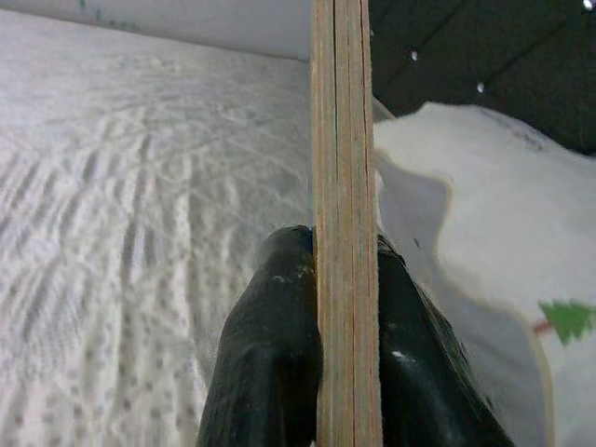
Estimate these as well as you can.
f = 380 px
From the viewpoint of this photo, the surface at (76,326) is 35.5 cm away.
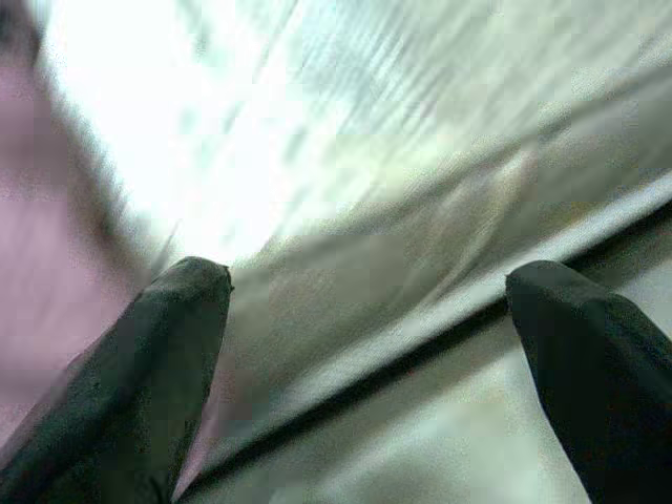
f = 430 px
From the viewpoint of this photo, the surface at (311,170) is 17.2 cm away.
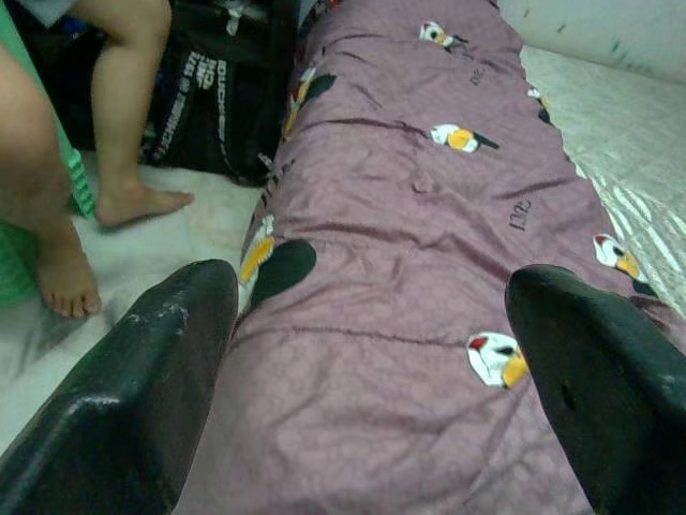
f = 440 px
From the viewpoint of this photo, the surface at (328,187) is 59.1 cm away.
